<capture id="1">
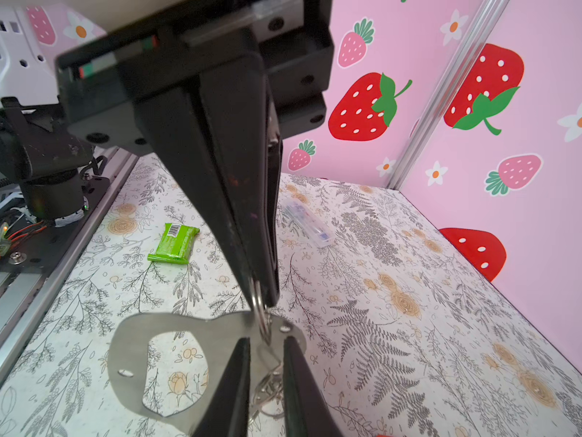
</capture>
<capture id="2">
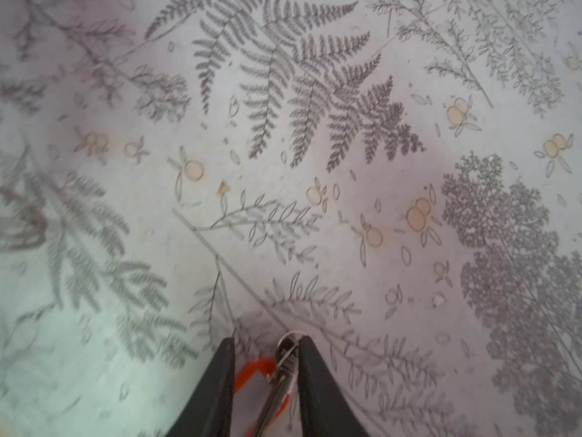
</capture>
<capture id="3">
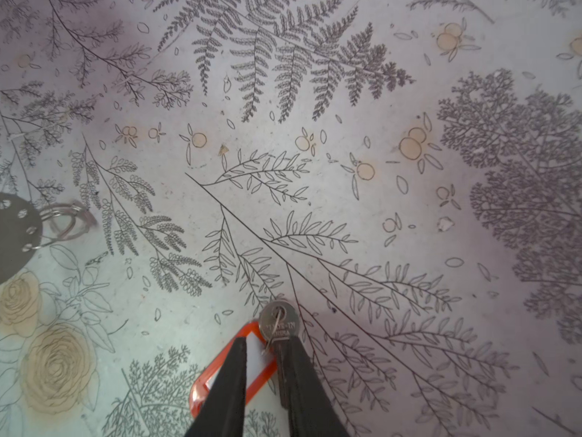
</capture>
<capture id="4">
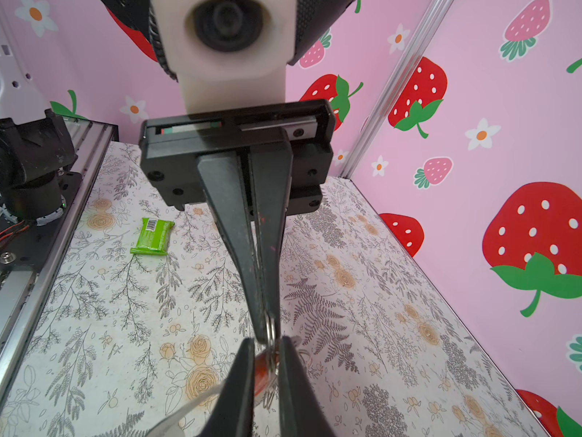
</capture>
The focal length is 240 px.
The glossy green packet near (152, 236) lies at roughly 37.8cm from the camera.
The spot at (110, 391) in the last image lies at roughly 24.3cm from the camera.
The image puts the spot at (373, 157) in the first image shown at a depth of 76.6cm.
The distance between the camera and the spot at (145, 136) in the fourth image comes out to 11.2cm.
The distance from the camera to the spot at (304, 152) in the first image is 70.6cm.
